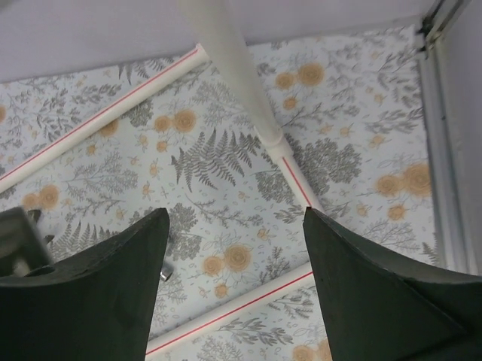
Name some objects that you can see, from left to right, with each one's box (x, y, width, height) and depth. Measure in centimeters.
1. white tube: [0, 45, 209, 148]; 48.5 cm
2. white tube: [145, 262, 169, 98]; 40.9 cm
3. white tube: [178, 0, 104, 144]; 15.2 cm
4. white tube: [258, 135, 65, 76]; 41.7 cm

